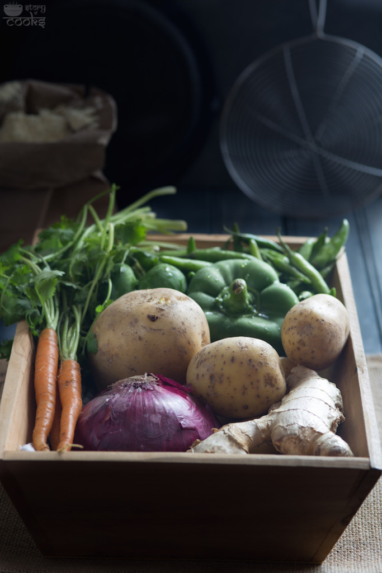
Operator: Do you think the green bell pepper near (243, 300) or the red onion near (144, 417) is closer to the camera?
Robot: the red onion
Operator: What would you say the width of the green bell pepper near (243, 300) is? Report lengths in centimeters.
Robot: approx. 7.5 cm
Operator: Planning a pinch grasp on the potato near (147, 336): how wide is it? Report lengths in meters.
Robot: approx. 0.063 m
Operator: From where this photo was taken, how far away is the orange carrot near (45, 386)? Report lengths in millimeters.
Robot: approx. 545 mm
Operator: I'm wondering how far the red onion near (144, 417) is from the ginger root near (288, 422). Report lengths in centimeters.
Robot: approx. 8.9 cm
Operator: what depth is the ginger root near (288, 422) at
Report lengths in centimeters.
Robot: approx. 50.8 cm
